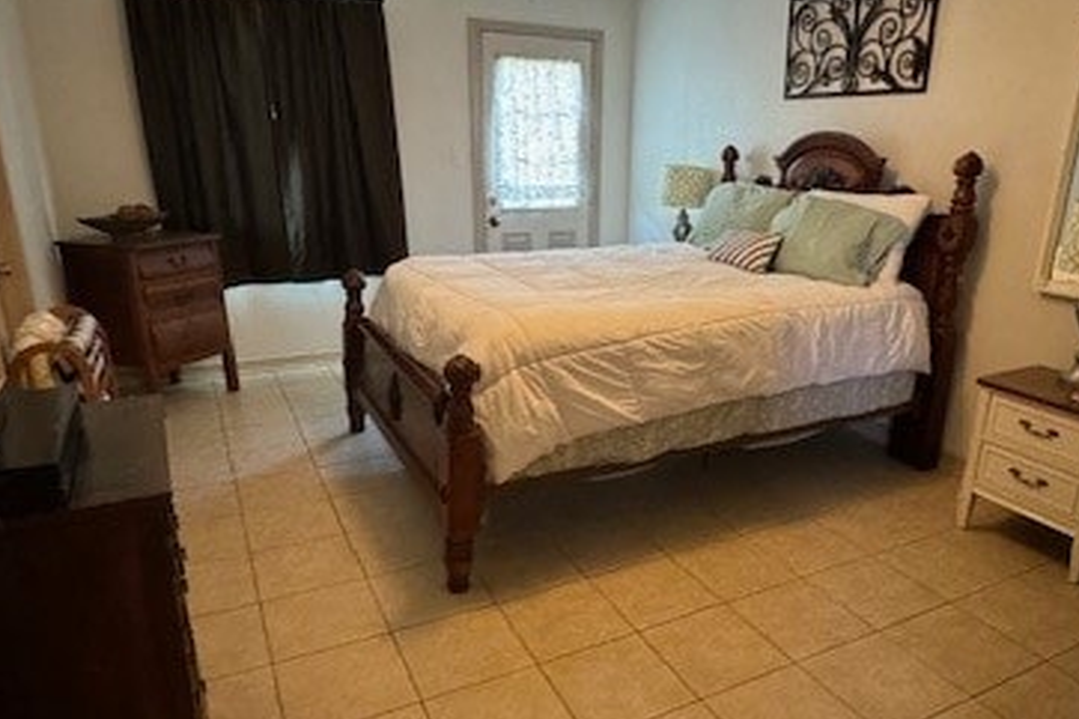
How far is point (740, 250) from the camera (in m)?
3.613
